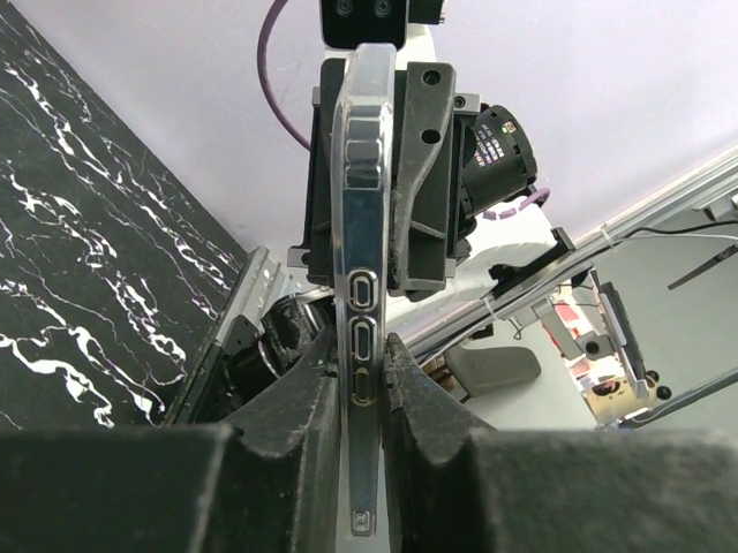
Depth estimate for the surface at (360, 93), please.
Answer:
Roughly 9.2 cm
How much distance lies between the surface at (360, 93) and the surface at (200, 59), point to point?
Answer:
Roughly 65.6 cm
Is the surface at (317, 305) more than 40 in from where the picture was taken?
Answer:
No
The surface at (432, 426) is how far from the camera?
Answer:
Roughly 7.9 cm
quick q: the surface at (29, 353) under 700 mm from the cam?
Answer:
Yes
